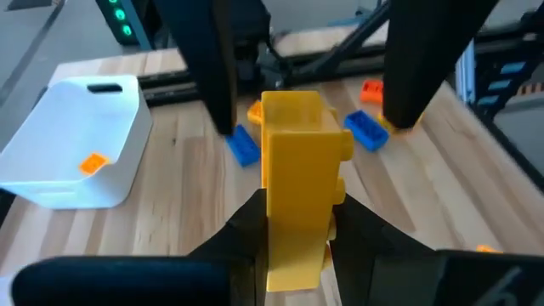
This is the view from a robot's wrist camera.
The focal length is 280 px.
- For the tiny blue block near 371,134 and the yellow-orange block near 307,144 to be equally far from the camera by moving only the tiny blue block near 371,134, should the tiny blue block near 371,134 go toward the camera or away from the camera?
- toward the camera
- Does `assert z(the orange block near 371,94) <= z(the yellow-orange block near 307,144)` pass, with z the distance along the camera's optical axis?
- no
